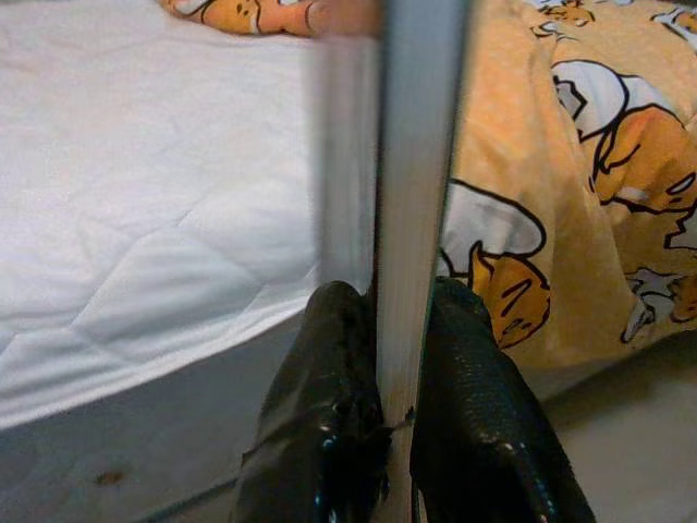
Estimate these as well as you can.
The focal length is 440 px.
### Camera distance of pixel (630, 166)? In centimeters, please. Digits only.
45.2

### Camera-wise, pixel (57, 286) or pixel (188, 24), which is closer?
pixel (57, 286)

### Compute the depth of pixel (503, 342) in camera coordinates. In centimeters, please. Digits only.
45.1

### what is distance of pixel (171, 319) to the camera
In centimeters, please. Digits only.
33.2

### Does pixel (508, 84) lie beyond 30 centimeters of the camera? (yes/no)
yes

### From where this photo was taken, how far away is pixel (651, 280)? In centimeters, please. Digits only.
53.3

